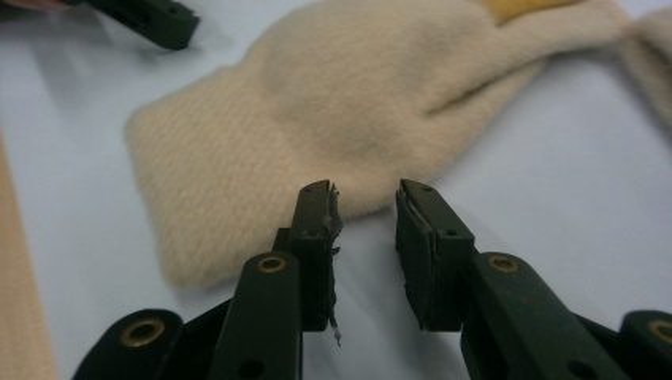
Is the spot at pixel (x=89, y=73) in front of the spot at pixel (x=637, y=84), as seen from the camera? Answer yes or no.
No
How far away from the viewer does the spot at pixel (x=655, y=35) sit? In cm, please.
~11.9 cm
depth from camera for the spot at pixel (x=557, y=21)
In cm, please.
~11.7 cm
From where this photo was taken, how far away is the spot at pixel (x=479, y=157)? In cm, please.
~12.0 cm
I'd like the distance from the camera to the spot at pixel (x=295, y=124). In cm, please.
~11.3 cm
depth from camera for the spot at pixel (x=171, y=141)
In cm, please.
~12.3 cm
